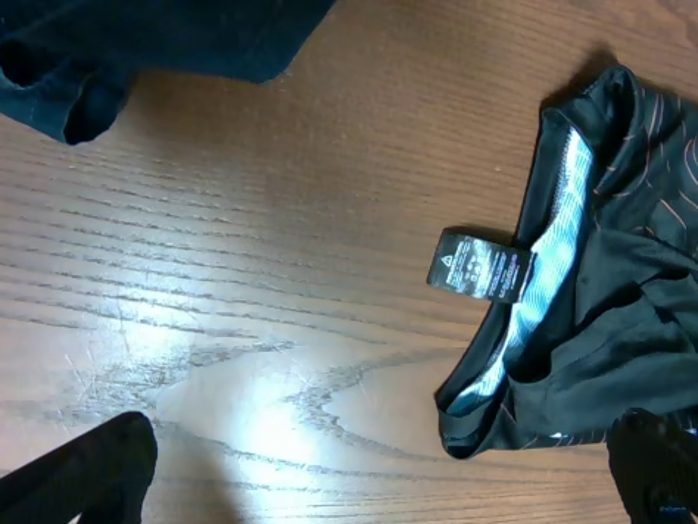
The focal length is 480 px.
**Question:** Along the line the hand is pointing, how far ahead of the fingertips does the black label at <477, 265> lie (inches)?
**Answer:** 5.9 inches

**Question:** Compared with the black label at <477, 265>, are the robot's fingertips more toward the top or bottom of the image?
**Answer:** bottom

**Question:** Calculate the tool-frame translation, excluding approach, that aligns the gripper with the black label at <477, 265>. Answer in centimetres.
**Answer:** right by 4.9 centimetres, down by 3.6 centimetres

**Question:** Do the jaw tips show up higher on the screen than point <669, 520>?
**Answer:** yes

